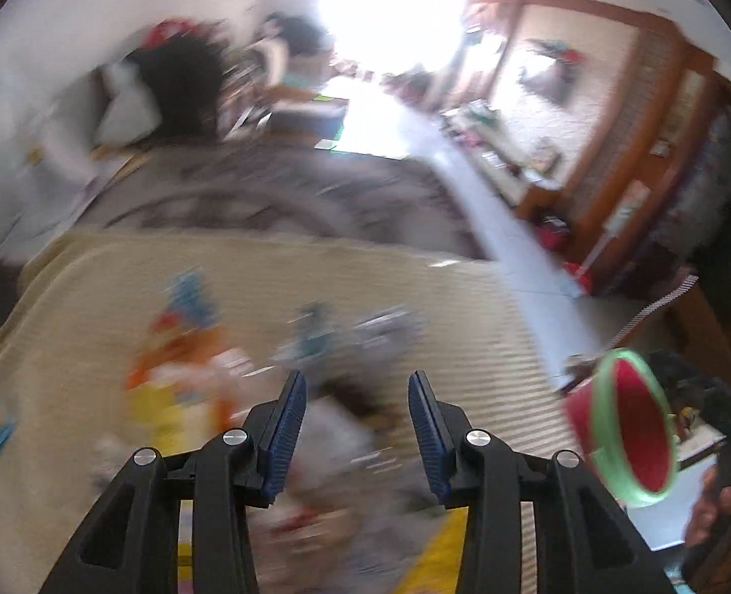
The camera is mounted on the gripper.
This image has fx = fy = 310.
measured distance the surface at (423, 87) to the surface at (458, 85) - 0.59 metres.
camera-nearest of the surface at (298, 96) and the surface at (155, 306) - The surface at (155, 306).
deeper of the surface at (620, 265) and the surface at (429, 107) - The surface at (429, 107).
excess range of the surface at (458, 85) relative to the surface at (521, 422) - 3.30 metres.
the surface at (423, 87) observed depth - 3.93 metres.
